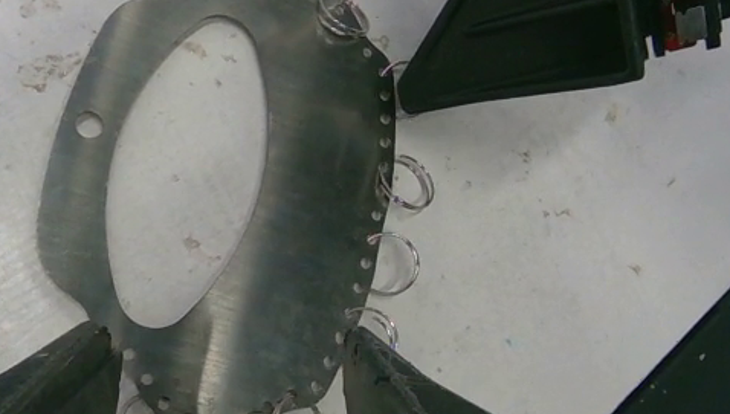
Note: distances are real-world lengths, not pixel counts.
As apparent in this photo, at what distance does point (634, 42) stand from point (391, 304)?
0.11m

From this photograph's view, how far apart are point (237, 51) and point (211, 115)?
0.03 meters

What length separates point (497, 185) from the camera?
11.26 inches

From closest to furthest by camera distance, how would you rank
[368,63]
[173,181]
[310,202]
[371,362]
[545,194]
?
1. [371,362]
2. [173,181]
3. [310,202]
4. [368,63]
5. [545,194]

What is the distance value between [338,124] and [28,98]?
4.36 inches

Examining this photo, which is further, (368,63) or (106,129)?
(368,63)

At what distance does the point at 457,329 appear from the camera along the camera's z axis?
260 mm

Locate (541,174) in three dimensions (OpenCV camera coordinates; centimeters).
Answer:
(7.3, -1.3, 29.9)

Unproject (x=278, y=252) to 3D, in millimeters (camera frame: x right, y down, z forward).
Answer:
(-31, 16, 231)

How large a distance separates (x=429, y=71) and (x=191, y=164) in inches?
3.50

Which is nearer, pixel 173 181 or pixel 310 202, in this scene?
pixel 173 181

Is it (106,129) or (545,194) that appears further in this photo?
(545,194)

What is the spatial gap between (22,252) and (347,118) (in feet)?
0.42

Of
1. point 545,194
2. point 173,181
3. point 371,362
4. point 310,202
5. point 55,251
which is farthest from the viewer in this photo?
point 545,194

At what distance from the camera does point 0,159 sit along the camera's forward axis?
194 millimetres

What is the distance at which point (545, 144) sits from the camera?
0.997 ft

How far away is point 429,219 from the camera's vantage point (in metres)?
0.27

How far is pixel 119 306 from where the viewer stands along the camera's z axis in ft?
0.66

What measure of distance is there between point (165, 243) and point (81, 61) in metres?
0.07

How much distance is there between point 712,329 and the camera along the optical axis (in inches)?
12.80

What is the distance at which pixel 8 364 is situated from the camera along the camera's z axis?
0.18m

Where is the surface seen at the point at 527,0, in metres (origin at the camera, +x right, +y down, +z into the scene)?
(0.049, -0.063, 0.220)

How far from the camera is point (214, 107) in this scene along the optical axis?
23.4 cm
